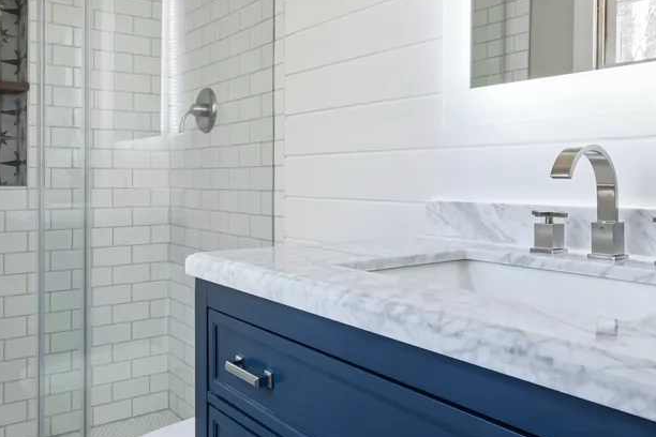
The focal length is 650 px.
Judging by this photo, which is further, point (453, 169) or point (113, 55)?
point (113, 55)

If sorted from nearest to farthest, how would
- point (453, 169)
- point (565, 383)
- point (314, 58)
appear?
point (565, 383) < point (453, 169) < point (314, 58)

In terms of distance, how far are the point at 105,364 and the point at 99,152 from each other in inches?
27.9

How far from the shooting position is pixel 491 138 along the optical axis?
4.60 ft

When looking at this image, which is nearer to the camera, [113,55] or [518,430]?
[518,430]

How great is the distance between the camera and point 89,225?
7.00ft

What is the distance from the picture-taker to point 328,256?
1.13 m

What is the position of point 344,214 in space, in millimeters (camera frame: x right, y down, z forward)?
(49, -16, 1858)

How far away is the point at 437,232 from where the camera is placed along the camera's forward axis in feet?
4.92

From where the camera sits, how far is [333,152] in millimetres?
1891

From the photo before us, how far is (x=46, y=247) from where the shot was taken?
2093 mm

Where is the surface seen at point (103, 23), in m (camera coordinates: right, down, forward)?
(-0.75, -0.66, 2.15)

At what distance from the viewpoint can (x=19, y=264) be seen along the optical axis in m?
2.48

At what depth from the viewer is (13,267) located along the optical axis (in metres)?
2.49

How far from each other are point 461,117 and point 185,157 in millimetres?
1222

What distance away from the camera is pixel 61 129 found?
2085 millimetres

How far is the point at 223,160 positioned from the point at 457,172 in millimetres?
1095

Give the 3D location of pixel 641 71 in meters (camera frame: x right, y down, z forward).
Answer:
(0.57, -0.27, 1.15)

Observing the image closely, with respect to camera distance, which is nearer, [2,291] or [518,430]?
[518,430]

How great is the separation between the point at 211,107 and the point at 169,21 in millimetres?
332

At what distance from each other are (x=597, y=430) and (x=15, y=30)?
2407 millimetres

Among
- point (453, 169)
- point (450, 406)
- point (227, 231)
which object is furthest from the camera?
point (227, 231)

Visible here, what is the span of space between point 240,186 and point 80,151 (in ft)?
1.77
